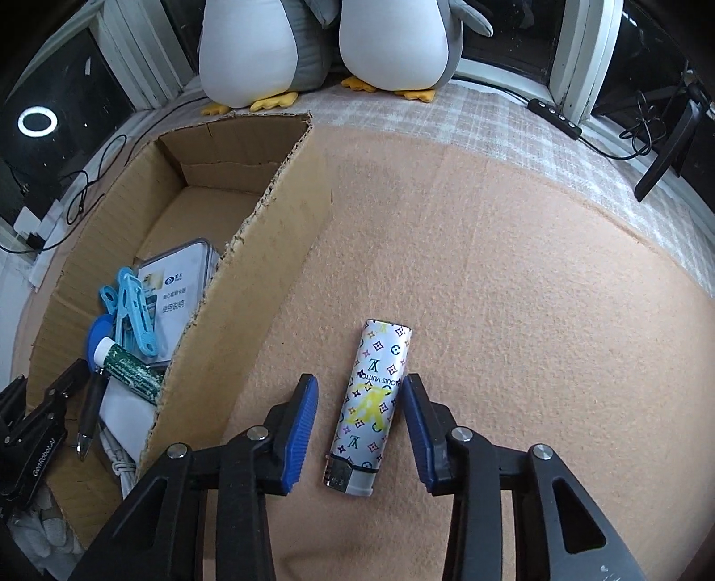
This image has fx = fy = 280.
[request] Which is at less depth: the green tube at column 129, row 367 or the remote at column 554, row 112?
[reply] The green tube
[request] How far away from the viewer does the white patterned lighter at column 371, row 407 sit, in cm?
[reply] About 11.4 cm
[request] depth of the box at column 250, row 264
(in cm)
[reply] About 9.6 cm
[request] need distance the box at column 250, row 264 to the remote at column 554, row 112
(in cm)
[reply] About 34.6 cm
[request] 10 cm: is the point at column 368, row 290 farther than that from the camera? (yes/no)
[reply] Yes
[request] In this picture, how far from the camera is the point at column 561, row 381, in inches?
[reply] About 4.5 in
